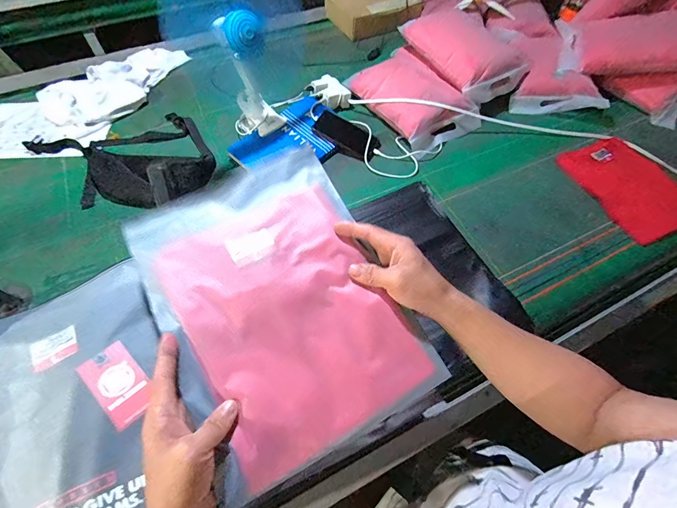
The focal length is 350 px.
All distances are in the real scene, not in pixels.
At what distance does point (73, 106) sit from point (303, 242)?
2.886 feet

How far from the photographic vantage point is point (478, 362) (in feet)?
1.357

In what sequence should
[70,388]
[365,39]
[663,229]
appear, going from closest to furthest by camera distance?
[70,388] < [663,229] < [365,39]

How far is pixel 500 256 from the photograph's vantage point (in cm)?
73.8

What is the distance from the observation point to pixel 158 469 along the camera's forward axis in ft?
0.932

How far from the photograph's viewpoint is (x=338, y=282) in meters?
0.400

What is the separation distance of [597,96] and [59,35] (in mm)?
1869

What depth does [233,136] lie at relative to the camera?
0.886 m

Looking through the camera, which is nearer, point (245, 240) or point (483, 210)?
point (245, 240)

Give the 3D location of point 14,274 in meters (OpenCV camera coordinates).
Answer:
(-0.632, 0.040, 0.673)

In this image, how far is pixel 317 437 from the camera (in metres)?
0.343

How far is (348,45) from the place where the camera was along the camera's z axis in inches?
43.93

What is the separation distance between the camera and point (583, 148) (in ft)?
3.091

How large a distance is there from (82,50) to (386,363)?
1753mm

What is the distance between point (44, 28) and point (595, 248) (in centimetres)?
193.1

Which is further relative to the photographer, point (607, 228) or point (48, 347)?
point (607, 228)

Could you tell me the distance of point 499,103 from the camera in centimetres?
96.7

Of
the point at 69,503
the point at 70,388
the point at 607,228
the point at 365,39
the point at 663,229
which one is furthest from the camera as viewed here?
the point at 365,39

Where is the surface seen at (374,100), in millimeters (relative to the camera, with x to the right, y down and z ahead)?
(94, -406, 915)

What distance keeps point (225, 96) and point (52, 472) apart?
2.971 ft

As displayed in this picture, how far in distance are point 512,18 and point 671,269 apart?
2.803 ft

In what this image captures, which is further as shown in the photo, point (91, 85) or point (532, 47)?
point (532, 47)

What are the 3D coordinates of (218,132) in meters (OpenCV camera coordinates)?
(-0.311, -0.314, 0.891)
